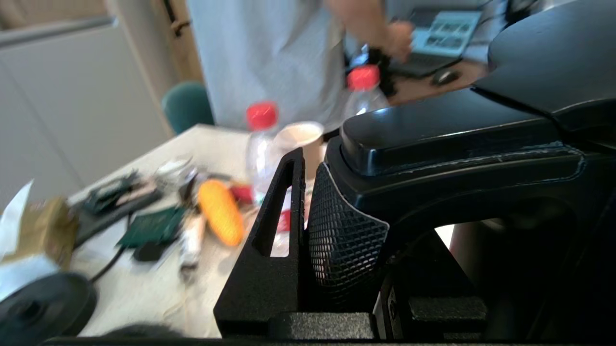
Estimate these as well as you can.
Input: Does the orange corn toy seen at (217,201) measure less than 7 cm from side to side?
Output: yes
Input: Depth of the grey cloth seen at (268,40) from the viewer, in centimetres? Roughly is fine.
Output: 71 cm
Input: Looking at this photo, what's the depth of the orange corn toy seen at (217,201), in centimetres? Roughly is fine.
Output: 49 cm
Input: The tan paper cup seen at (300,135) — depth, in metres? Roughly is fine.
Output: 0.54 m
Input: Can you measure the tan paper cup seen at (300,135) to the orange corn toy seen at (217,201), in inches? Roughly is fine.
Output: 7 in
